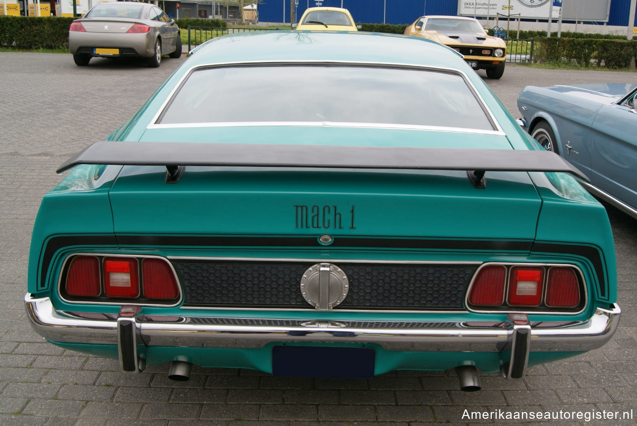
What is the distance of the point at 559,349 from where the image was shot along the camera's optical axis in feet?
7.14

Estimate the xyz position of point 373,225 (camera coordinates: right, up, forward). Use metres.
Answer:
(0.19, -0.04, 2.03)

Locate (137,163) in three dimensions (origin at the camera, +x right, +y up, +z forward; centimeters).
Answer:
(-59, 16, 193)

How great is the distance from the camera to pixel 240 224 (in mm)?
2043

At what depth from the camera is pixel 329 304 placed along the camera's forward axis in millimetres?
2150

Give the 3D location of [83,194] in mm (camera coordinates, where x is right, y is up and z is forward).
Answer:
(-829, 64, 2072)

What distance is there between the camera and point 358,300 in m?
2.16

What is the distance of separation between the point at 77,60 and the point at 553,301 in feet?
48.8

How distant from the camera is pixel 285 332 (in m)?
2.09

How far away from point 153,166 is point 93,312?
59 centimetres

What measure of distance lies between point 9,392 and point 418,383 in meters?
1.93

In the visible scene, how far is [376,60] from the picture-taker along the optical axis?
123 inches

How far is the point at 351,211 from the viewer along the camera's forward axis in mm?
2023

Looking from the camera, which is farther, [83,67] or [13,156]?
[83,67]

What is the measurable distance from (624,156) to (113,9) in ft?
42.4

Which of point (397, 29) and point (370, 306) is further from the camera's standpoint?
point (397, 29)

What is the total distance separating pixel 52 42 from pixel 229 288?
19.5m

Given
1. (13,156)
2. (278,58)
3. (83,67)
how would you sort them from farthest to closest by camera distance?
(83,67), (13,156), (278,58)

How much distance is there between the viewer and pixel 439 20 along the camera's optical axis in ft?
49.8

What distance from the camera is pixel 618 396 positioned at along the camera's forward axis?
2.79m

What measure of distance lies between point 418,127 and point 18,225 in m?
3.77

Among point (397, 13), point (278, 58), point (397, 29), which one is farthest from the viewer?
point (397, 13)

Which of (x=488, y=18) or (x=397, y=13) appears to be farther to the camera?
(x=397, y=13)
